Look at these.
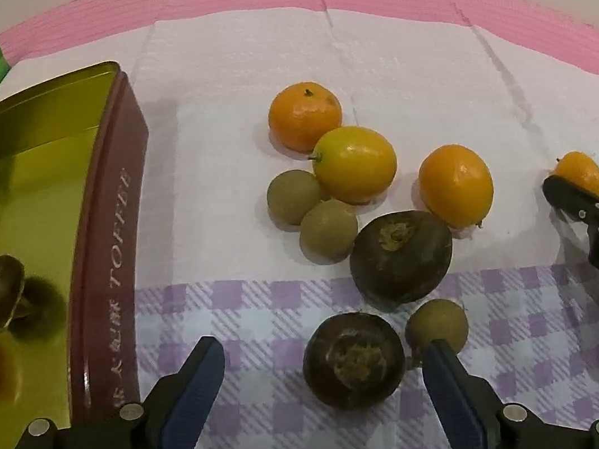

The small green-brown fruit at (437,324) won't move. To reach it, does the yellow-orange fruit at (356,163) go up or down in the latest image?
down
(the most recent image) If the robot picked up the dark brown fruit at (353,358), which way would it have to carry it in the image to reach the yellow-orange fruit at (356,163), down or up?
up
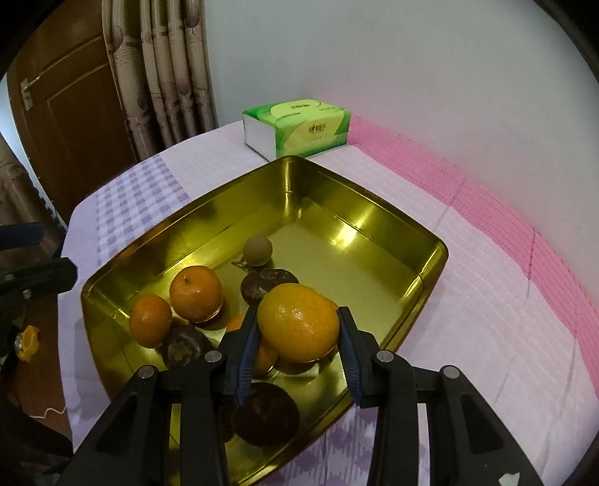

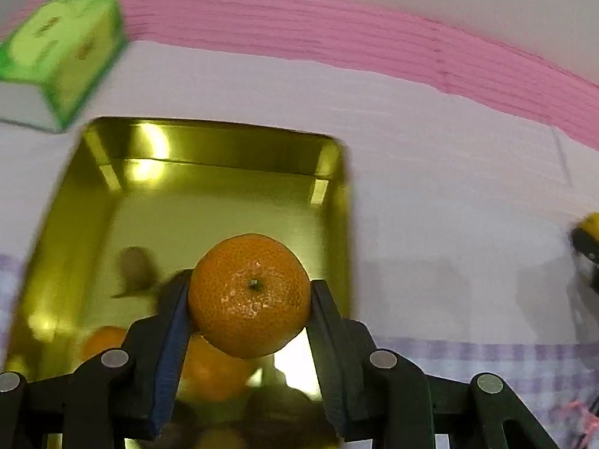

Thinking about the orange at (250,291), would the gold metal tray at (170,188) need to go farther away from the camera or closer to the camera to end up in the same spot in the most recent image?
closer
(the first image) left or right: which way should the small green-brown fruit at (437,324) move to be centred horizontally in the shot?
left
